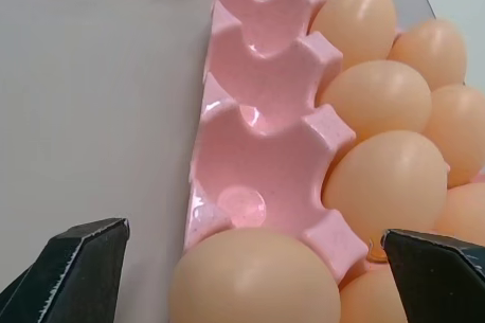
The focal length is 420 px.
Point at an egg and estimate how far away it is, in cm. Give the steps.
Pixel: (253, 299)
Endpoints: (169, 303), (339, 303)
Span in pixels = 339 - 169 = 170 px
Actual span ≈ 4.3 cm
Distance = focal length · actual span / span in pixels = 420 · 4.3 / 170 = 10.6 cm
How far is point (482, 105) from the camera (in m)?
0.173
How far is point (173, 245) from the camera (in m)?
0.146
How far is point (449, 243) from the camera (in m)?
0.079
